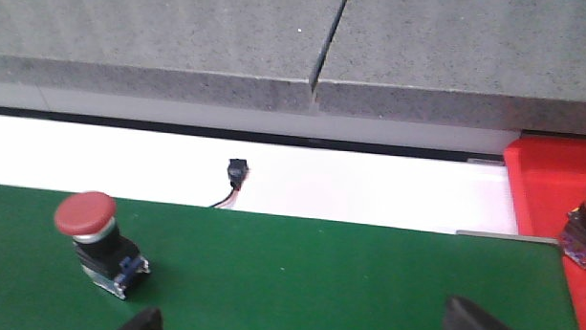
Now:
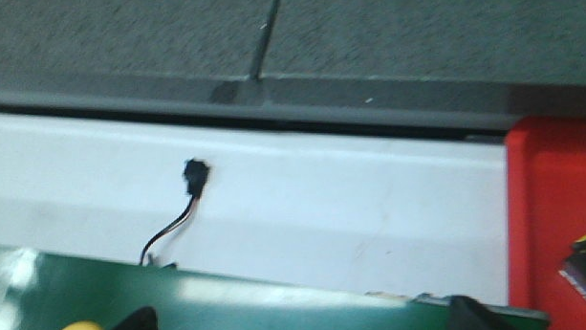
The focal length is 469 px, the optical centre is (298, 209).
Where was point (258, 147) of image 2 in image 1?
[294, 154]
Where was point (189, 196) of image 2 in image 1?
[231, 187]
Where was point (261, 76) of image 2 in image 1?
[319, 81]
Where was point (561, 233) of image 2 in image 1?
[554, 223]
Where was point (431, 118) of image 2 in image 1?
[444, 137]
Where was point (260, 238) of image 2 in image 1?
hidden
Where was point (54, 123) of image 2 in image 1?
[101, 125]
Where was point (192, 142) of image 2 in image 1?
[234, 146]
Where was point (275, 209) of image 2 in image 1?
[312, 197]
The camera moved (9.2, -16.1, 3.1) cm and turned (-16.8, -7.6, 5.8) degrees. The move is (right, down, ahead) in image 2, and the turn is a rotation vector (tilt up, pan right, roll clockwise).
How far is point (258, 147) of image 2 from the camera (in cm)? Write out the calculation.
Match in image 1: (294, 154)
Lens distortion: small
Without the rotation = (294, 154) rotated by (16.8, 7.6, -5.8) degrees = (346, 2)
Disparity in y = 2 - 147 = -145 px
Pixels from centre = 2 - 209 = -207 px
Depth = (focal length * move down - pixels from centre * move ahead) / disparity = (469 * (-16.1) - (-207) * 3.1) / (-145) = (-7550.9 - (-641.7)) / (-145) = -6909.2 / (-145) = 47.6 cm
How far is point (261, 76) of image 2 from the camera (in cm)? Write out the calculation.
Match in image 1: (319, 81)
Lens distortion: small
Without the rotation = (319, 81) rotated by (16.8, 7.6, -5.8) degrees = (367, -93)
Disparity in y = -93 - 76 = -169 px
Pixels from centre = -93 - 209 = -302 px
Depth = (focal length * move down - pixels from centre * move ahead) / disparity = (469 * (-16.1) - (-302) * 3.1) / (-169) = (-7550.9 - (-936.2)) / (-169) = -6614.7 / (-169) = 39.1 cm
